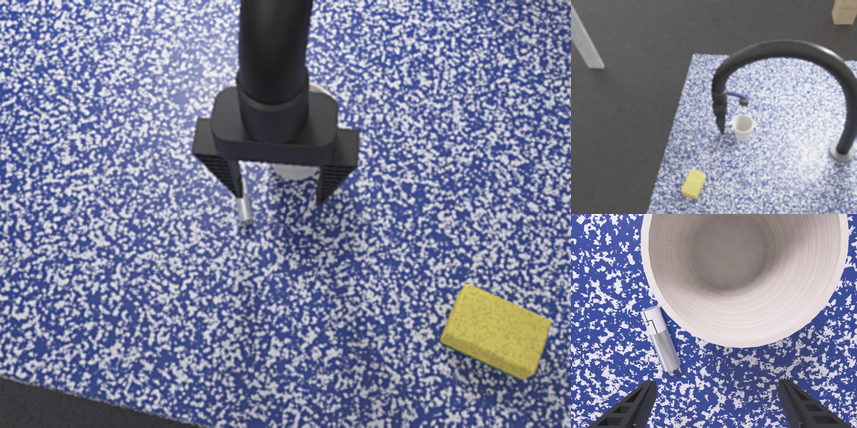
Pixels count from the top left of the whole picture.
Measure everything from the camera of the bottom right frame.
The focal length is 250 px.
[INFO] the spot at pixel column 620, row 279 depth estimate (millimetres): 187
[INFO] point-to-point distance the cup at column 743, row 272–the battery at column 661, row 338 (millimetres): 78
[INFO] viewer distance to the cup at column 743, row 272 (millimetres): 184
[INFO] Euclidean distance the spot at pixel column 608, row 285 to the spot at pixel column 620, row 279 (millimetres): 11
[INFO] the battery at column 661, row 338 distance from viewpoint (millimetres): 185
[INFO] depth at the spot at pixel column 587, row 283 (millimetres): 187
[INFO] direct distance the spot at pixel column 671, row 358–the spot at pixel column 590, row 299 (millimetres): 76
